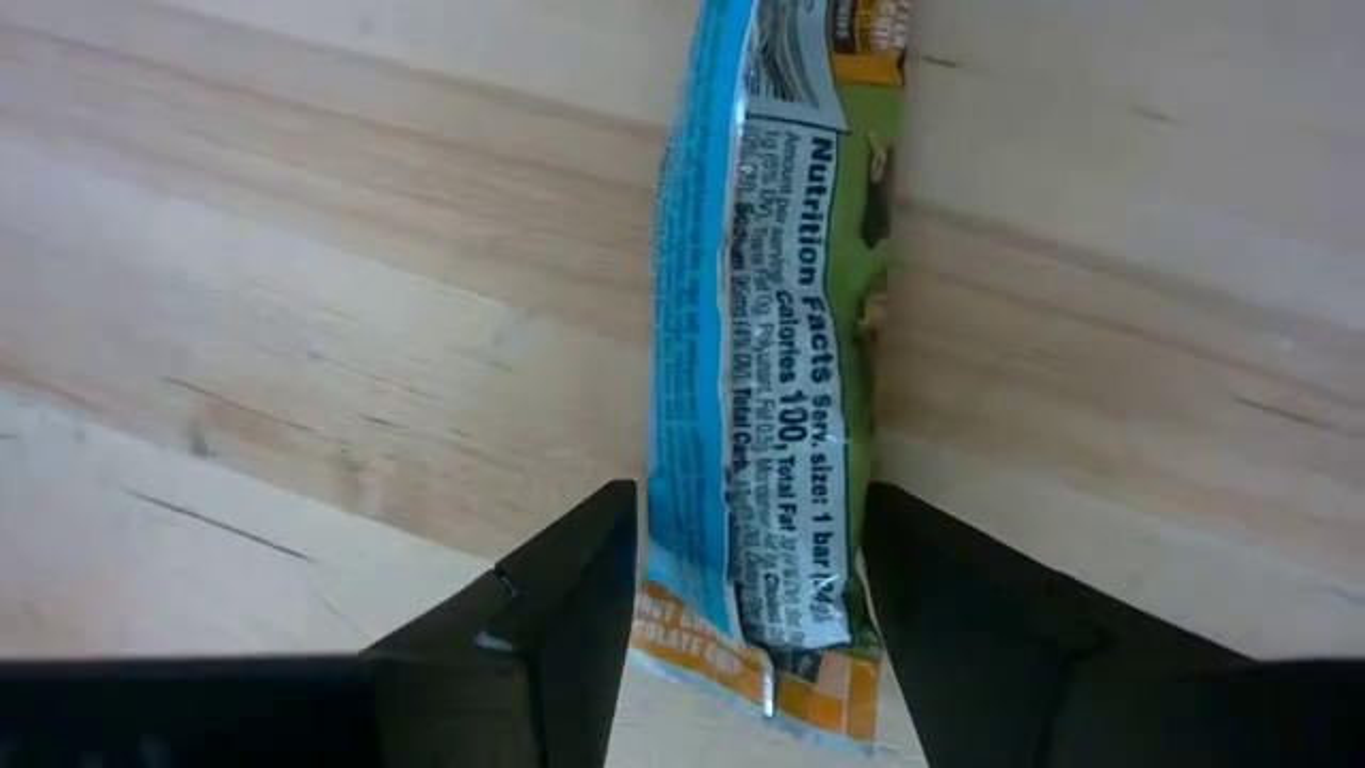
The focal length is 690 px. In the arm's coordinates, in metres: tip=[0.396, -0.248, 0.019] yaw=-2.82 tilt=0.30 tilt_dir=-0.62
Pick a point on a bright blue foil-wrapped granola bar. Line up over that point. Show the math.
Bright blue foil-wrapped granola bar: pixel (762, 406)
Spot straight below the gripper: (752, 511)
Gap right in the image ~ 0.003 m
Gap up in the image ~ 0.020 m
Image right, in the arm's axes = (cos(yaw), sin(yaw)) = (cos(-2.82), sin(-2.82)) = (-0.949, -0.316)
Image up, in the arm's axes = (-sin(yaw), cos(yaw)) = (0.316, -0.949)
Move = gap right * image right + gap up * image up = 0.003 * (-0.949, -0.316) + 0.020 * (0.316, -0.949) = (0.003, -0.020) m
New position = tip + move = (0.396, -0.248) + (0.003, -0.020) = (0.399, -0.268) m
Distance to move = sqrt(0.003**2 + (-0.020)**2) = 0.02022 m
Lined up before moving (within 0.02 m)? 0.02022 >= 0.02, so no
